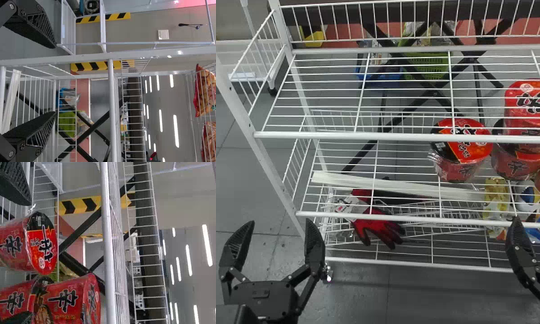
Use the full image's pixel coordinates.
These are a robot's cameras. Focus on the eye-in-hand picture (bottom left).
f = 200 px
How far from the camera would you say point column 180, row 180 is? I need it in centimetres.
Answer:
About 164.0 cm.
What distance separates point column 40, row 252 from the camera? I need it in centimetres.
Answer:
Its depth is about 43.6 cm.
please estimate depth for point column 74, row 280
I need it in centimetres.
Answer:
Close to 39.9 cm.
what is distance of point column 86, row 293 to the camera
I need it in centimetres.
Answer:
It's roughly 37.3 cm from the lens.
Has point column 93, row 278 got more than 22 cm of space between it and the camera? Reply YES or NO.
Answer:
YES.
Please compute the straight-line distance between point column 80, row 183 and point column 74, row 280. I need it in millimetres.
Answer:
Close to 1536 mm.
